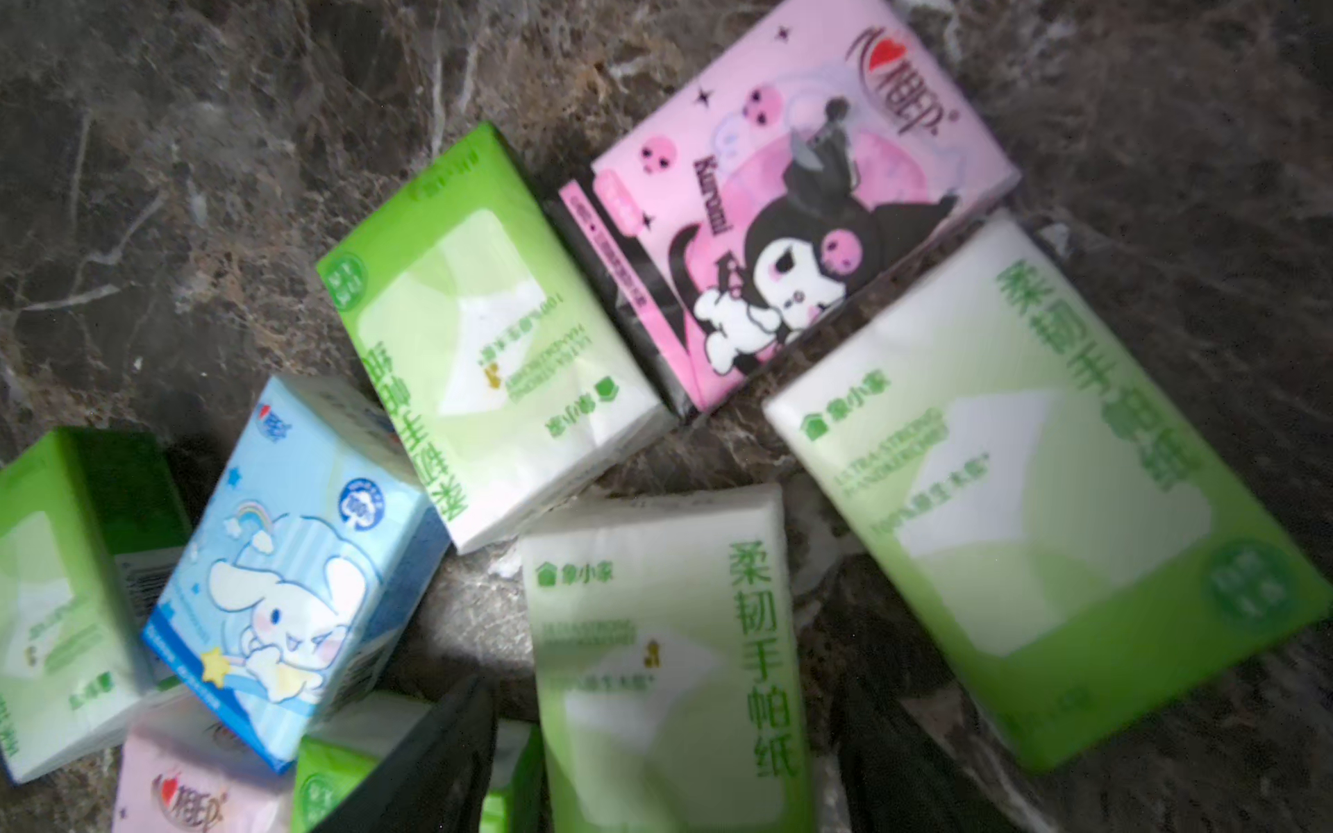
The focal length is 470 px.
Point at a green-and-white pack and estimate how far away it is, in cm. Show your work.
Position in the image: (663, 635)
Endpoints: (536, 683), (796, 655)
Span in pixels = sqrt((796 - 536)^2 + (683 - 655)^2) = 262 px
True span ≈ 5.1 cm
Depth = focal length * true span / span in pixels = 470 * 5.1 / 262 = 9.1 cm
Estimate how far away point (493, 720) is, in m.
0.09
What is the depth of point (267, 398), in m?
0.11
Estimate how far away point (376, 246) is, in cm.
10.3
